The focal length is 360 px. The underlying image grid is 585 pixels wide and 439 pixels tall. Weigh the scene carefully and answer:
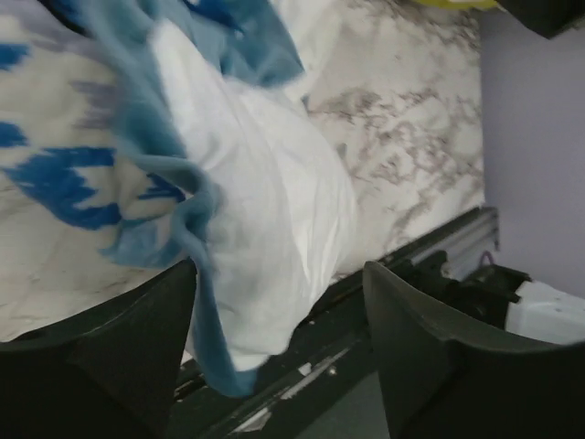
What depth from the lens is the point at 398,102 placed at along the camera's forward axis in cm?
48.6

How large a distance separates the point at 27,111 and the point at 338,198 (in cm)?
22.6

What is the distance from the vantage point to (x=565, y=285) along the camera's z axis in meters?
0.66

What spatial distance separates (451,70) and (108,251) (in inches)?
21.89

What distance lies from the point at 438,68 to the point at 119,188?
0.49m

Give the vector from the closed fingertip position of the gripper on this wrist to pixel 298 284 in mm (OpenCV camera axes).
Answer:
(8, 19, 75)

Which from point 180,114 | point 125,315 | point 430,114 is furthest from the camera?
point 430,114

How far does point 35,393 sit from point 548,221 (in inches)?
30.59

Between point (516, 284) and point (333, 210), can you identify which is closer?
point (333, 210)

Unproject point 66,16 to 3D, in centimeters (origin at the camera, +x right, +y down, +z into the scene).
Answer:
(-15.4, -13.8, 23.7)

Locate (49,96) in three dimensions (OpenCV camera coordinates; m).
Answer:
(-0.165, -0.085, 0.238)

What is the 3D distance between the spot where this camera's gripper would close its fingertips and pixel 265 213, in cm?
5.1

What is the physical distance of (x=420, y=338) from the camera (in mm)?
83

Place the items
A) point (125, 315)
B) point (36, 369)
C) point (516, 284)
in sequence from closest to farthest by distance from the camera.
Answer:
point (36, 369)
point (125, 315)
point (516, 284)

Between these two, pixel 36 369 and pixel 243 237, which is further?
pixel 243 237

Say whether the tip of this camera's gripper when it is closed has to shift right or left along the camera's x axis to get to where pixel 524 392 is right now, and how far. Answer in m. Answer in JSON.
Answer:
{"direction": "right", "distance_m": 0.039}

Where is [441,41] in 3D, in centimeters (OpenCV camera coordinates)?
(22.1, -27.7, 54.0)

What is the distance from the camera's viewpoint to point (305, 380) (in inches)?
16.34

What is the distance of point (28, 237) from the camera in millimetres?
237

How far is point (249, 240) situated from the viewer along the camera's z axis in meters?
0.19

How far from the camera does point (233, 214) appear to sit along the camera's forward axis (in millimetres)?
177

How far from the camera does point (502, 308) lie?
40.8 centimetres

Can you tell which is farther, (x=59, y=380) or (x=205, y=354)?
(x=205, y=354)

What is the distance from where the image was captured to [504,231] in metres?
0.71

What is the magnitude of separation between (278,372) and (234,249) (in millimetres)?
257

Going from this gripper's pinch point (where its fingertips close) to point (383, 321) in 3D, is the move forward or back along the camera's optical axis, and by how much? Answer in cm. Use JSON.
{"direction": "back", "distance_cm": 3.1}

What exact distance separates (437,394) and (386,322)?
4.0 centimetres
